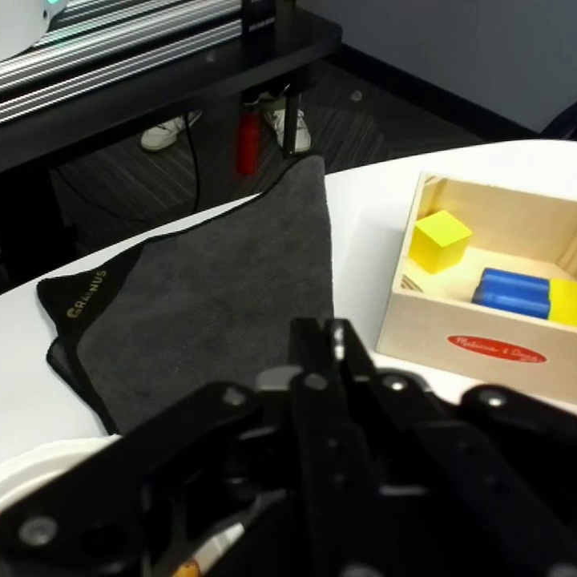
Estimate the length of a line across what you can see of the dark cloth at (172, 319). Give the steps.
Physical size: about 21.7 cm
Opposite edges: (58, 373), (330, 246)
Size in the image = sqrt((330 - 58)^2 + (373 - 246)^2) = 300 px
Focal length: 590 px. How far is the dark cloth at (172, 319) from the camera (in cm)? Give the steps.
Distance = focal length * physical size / size in the image = 590 * 21.7 / 300 = 42.7 cm
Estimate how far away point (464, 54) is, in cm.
174.6
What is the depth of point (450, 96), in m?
1.853
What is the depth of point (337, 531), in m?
0.076
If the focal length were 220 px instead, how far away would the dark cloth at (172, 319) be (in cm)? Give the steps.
Distance = focal length * physical size / size in the image = 220 * 21.7 / 300 = 15.9 cm
